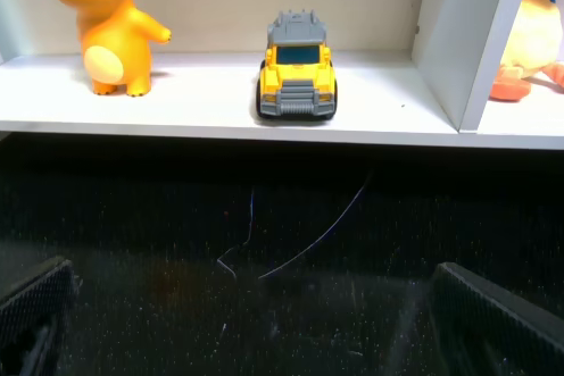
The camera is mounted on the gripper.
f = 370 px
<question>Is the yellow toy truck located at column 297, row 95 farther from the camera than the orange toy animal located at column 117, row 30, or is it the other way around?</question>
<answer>the orange toy animal</answer>
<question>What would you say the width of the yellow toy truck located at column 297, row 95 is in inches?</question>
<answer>2.1 inches</answer>
